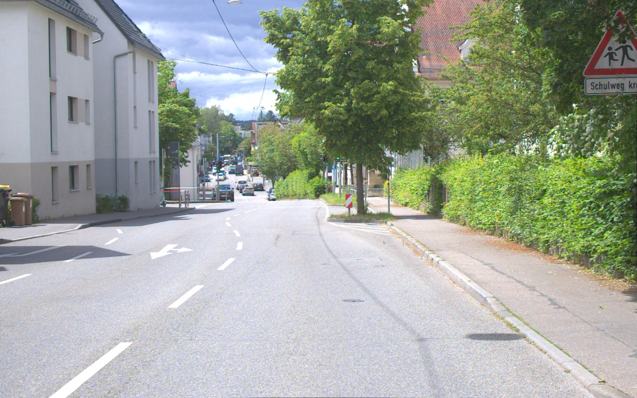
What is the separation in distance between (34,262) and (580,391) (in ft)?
49.6

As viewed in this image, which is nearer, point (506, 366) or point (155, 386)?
point (155, 386)

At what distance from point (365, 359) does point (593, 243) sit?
7.47 meters

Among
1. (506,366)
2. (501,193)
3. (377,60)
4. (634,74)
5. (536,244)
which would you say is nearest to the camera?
(506,366)

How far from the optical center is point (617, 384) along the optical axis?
8.20 meters

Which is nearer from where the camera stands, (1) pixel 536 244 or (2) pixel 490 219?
(1) pixel 536 244

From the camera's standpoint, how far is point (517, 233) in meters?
25.0

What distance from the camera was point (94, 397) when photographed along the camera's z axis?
791 cm

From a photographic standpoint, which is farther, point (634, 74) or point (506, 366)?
point (634, 74)

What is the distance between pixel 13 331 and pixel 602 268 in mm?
8980

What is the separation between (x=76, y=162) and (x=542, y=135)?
27.1 meters

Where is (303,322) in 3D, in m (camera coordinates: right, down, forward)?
(-0.14, 1.37, 12.28)

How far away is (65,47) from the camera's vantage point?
44.6m

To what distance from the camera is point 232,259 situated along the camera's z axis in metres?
21.9

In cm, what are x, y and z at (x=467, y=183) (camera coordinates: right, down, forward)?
(453, -33, 3401)

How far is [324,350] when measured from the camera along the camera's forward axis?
10.3 meters

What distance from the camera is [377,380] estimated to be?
8731 mm

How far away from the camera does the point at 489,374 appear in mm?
8830

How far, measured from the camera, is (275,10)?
4245cm

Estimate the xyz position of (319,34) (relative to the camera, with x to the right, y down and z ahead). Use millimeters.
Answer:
(114, -5795, 41466)

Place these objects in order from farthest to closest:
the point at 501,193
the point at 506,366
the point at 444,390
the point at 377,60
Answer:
the point at 377,60, the point at 501,193, the point at 506,366, the point at 444,390

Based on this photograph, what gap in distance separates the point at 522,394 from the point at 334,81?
33.0 m

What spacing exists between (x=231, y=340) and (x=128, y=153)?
47.6 metres
